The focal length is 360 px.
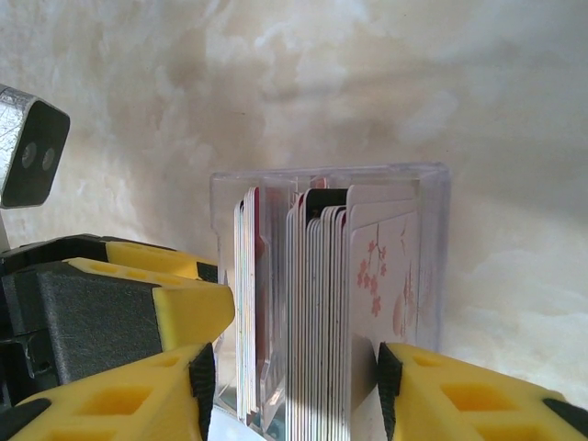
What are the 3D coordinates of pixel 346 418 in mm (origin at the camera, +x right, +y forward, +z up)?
(13, 92, -50)

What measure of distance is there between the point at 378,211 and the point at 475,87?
7.4 cm

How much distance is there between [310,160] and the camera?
17.8 centimetres

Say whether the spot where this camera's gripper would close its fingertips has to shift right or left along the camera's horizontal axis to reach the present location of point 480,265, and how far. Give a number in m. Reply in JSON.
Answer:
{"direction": "right", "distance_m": 0.071}

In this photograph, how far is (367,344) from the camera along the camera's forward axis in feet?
0.322

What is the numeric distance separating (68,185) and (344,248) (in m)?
0.318

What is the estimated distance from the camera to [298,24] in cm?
17.6

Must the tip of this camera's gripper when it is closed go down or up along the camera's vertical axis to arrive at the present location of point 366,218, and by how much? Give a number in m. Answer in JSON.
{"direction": "up", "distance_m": 0.037}

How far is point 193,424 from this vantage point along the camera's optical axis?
7.9 cm

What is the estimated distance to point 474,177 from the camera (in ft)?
0.452

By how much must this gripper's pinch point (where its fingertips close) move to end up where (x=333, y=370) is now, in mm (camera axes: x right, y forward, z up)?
(10, 0, -3)

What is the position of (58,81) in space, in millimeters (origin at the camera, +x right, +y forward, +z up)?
(-209, 317, 127)

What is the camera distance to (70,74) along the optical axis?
0.305m

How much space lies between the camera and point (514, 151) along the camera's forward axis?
0.426ft

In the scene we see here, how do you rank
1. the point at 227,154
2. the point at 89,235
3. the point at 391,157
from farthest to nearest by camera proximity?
the point at 227,154 > the point at 89,235 > the point at 391,157

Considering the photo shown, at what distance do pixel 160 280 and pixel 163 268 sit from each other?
5.4cm

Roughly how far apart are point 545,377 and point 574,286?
0.116 ft

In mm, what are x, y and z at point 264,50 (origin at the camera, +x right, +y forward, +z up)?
(-16, 189, 91)

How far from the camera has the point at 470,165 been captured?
0.138 meters

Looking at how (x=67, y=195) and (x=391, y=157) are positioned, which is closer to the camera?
(x=391, y=157)

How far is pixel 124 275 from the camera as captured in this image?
13.1 cm

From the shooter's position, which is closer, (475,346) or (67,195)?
(475,346)

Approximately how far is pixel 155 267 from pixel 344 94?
126 millimetres

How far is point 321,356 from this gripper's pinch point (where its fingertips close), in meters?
0.007

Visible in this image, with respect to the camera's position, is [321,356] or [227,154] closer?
[321,356]

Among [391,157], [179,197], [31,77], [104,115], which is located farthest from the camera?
[31,77]

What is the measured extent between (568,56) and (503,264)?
7.4 cm
